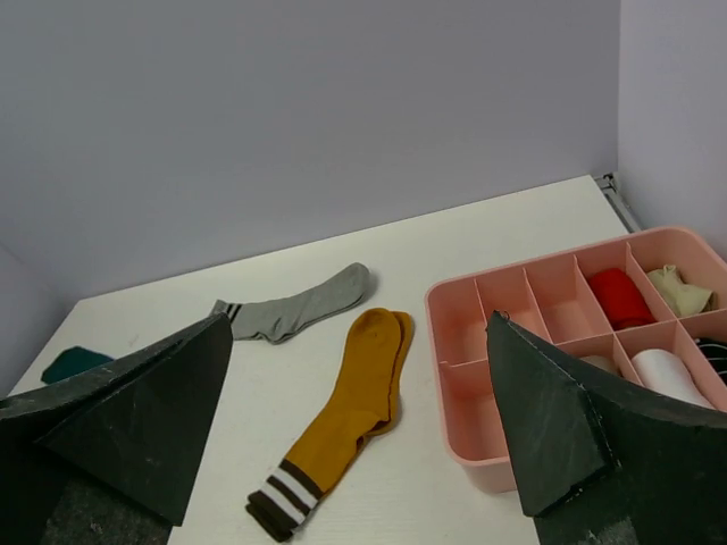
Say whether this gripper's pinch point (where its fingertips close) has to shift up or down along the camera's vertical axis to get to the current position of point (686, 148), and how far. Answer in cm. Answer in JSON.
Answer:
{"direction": "up", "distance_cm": 15.8}

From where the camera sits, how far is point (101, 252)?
91.6cm

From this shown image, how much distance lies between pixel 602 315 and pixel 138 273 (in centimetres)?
89.0

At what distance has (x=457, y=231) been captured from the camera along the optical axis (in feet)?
2.474

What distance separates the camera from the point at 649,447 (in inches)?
2.39

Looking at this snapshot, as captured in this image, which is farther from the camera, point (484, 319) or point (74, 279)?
point (74, 279)

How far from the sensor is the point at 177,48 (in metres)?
0.636

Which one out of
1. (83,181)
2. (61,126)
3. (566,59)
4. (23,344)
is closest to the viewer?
(566,59)

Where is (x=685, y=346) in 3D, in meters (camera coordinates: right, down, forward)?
(0.297, 0.073, 0.420)

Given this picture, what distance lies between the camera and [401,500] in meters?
0.459

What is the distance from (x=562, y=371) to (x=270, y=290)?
2.423ft

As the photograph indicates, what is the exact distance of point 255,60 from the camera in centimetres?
64.6

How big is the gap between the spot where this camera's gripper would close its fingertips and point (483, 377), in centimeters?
37.5

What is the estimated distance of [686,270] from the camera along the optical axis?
0.494 m

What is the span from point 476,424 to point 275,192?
1.726ft

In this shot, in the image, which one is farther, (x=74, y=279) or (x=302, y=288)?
(x=74, y=279)

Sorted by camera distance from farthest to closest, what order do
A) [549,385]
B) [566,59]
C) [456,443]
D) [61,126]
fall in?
[61,126] → [566,59] → [456,443] → [549,385]

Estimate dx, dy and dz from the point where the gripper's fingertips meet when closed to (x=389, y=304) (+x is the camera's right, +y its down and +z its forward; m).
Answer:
(0.030, 0.033, 0.525)

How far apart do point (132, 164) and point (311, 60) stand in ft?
1.221

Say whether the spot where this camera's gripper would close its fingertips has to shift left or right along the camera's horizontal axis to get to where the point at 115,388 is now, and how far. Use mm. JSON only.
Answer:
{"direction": "left", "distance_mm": 45}

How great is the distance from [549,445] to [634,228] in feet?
2.156

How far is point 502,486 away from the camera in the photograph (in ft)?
1.376

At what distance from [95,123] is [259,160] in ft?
0.873

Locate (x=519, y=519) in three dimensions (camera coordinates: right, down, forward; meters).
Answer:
(0.137, 0.231, 0.411)

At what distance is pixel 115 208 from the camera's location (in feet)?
2.745

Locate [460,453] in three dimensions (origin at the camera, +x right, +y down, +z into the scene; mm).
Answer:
(82, 172, 416)

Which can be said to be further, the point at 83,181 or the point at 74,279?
the point at 74,279
